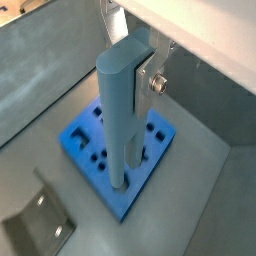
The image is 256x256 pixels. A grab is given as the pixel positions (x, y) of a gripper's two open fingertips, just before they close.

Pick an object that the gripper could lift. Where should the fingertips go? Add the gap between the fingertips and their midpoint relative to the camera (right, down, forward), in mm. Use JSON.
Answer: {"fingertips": [[50, 207], [61, 194]], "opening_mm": 30, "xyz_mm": [-160, 128, 362]}

